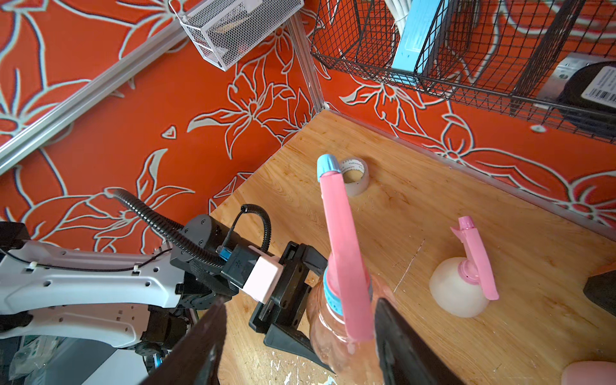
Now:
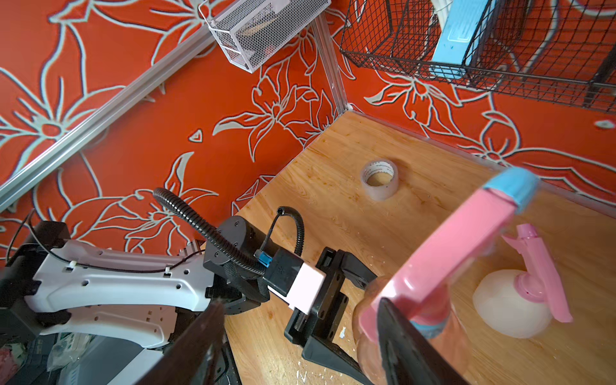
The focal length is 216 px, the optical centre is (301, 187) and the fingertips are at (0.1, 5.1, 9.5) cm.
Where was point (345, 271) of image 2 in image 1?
[306, 263]
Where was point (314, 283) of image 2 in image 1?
[270, 275]
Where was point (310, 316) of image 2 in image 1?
[273, 306]
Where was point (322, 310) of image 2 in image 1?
[284, 300]
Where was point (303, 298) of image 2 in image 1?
[259, 290]
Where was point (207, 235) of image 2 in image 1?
[165, 233]
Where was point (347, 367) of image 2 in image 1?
[306, 349]
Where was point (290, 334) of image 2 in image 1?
[254, 324]
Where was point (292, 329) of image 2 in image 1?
[256, 319]
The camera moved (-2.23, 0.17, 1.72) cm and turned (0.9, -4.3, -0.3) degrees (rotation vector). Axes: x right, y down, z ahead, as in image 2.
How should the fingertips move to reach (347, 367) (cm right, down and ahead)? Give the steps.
Same point in image 1: (306, 349)
Lens distortion: small
Corrected for the turn = (306, 349) rotated by (-0.9, 4.3, 0.3) degrees = (322, 355)
Parallax in x = 322 - 347 = -25 px
Pixels from centre = 322 - 301 = 21 px
Depth = (focal length × move right - pixels from centre × move ahead) / parallax = (216 × (-2.23) - 21 × 1.72) / (-25) = (-481.68 - 36.12) / (-25) = -517.8 / (-25) = 20.7 cm
Right of the camera ≈ 4.4 cm
Down from the camera ≈ 16.1 cm
Offset = (right, down, depth) - fingertips = (4.4, 16.1, 20.7) - (0.1, 5.1, 9.5) = (4.3, 11.0, 11.2) cm
Between the fingers? no
